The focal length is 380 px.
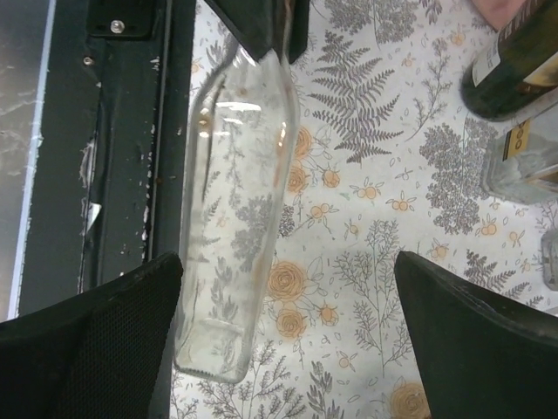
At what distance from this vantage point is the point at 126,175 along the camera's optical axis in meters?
0.40

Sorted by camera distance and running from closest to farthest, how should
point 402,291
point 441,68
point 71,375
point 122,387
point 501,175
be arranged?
point 71,375 → point 122,387 → point 402,291 → point 501,175 → point 441,68

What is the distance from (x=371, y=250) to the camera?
384 millimetres

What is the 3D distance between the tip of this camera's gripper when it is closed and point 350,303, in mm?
248

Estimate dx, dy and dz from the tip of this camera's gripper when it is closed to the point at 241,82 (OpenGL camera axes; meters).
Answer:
(-0.021, 0.079, -0.027)

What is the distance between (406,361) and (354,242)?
128 millimetres

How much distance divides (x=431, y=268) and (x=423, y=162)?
308 mm

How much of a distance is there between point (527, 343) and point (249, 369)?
336 mm

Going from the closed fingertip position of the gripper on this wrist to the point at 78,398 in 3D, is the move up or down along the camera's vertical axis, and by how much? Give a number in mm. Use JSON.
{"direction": "down", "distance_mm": 19}

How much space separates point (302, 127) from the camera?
0.41 meters

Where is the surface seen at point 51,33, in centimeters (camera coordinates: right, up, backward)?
(-25.2, 19.6, -42.6)

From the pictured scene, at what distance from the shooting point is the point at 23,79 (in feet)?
1.37

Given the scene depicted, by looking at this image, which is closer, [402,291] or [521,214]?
[402,291]

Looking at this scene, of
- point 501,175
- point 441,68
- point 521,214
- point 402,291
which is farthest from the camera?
point 441,68

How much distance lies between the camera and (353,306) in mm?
375

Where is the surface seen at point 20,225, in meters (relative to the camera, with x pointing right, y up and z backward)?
(-0.263, -0.017, -0.389)

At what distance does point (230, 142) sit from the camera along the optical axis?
18.5cm

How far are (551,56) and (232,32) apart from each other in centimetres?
26.6

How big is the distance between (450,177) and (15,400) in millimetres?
409

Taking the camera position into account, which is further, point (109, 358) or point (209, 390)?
point (209, 390)

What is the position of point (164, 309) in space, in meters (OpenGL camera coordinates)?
(-0.040, -0.035, -0.131)

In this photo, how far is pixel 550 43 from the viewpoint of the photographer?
0.28 m

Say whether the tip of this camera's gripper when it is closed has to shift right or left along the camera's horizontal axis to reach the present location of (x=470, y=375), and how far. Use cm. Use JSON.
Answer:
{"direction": "right", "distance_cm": 4.1}

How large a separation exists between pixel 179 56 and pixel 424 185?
30.4cm

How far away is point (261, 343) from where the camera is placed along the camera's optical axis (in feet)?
1.21

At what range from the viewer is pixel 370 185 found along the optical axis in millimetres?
396

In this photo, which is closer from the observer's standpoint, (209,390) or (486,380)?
(486,380)
